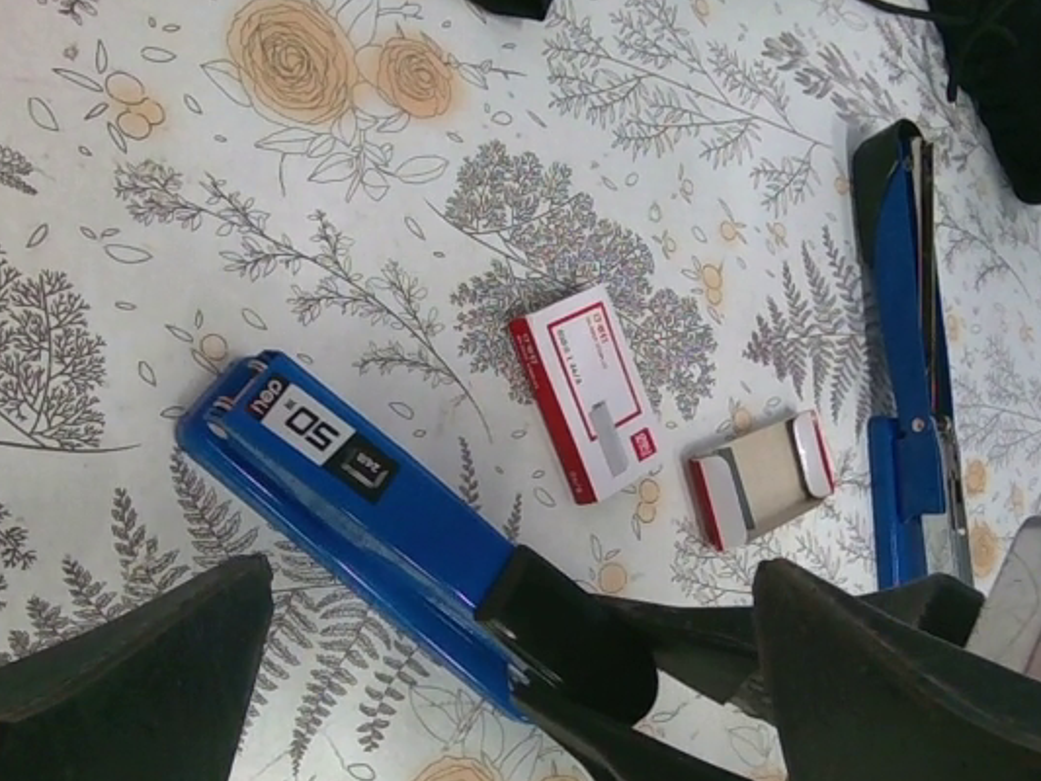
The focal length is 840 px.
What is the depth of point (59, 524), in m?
0.206
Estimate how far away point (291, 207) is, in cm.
24.5
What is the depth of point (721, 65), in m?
0.356
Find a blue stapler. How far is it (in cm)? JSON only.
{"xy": [920, 535], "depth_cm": 38.3}
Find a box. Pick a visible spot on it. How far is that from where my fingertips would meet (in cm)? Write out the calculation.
Where the fingertips would meet: at (513, 574), depth ≈ 14.9 cm
Box: at (571, 336), depth ≈ 28.4 cm
Ahead = object depth - fingertip depth = 28.4 - 14.9 = 13.5 cm
Right of the fingertips ≈ 1.8 cm
Down from the fingertips ≈ -6.3 cm
Straight-line distance = √(ahead² + right² + down²) = √(13.5² + 1.8² + (-6.3)²) = 15.0 cm
